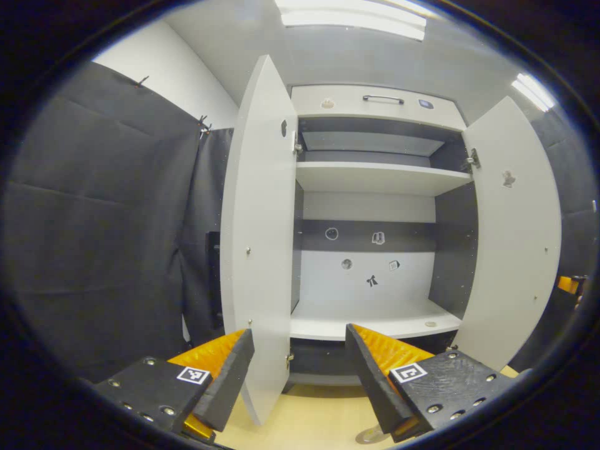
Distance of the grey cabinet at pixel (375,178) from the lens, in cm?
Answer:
53 centimeters
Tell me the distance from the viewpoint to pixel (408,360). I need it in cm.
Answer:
8 centimeters
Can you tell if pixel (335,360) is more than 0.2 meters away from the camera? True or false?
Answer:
true
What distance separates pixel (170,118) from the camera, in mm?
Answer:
834 millimeters
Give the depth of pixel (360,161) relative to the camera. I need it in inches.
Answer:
28 inches
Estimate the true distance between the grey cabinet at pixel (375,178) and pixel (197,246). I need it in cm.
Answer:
92 centimeters
